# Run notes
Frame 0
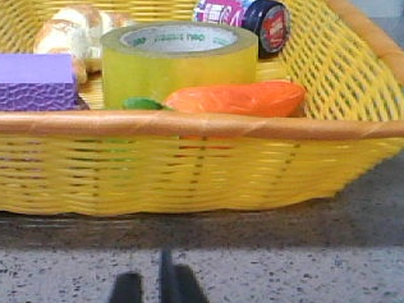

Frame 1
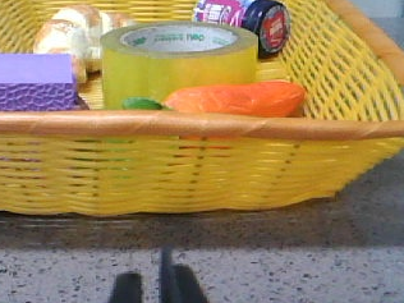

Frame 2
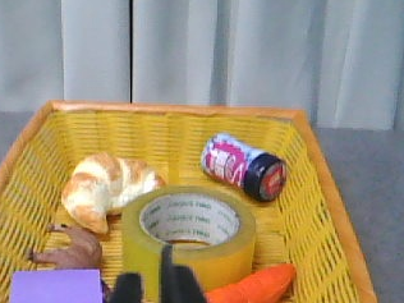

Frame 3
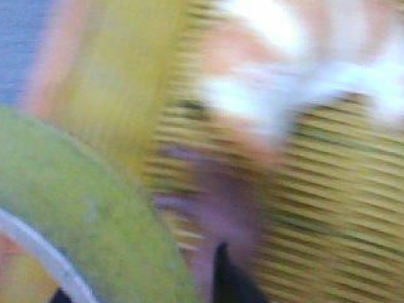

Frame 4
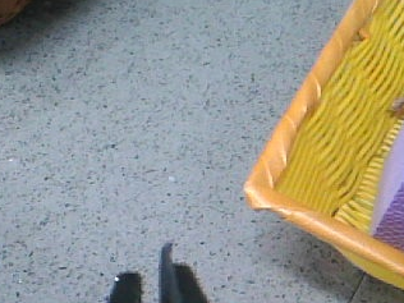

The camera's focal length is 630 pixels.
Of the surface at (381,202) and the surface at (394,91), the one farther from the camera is the surface at (394,91).
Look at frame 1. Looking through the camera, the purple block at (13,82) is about thirty centimetres away.
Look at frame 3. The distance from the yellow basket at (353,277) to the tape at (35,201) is twenty-two centimetres.
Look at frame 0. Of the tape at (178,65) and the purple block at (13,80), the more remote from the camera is the tape.
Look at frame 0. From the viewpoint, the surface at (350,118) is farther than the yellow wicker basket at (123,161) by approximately eight centimetres.
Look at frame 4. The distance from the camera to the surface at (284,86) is forty-two centimetres.
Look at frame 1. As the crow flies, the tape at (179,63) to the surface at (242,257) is fifteen centimetres.
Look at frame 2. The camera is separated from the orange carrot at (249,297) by forty-six centimetres.
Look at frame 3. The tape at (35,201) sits nine centimetres from the camera.
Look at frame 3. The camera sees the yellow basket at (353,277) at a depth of twenty-eight centimetres.
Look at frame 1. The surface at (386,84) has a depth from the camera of thirty-four centimetres.
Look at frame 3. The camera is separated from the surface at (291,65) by twenty-six centimetres.
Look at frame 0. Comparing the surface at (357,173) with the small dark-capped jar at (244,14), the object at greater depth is the small dark-capped jar at (244,14).
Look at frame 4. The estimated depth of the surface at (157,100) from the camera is forty-two centimetres.
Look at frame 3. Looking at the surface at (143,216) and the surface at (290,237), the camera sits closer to the surface at (143,216).
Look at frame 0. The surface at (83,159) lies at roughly twenty-seven centimetres from the camera.
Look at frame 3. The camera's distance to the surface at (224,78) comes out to twenty-eight centimetres.
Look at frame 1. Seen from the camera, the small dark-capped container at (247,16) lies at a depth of fifty-four centimetres.
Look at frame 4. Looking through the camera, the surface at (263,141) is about forty centimetres away.
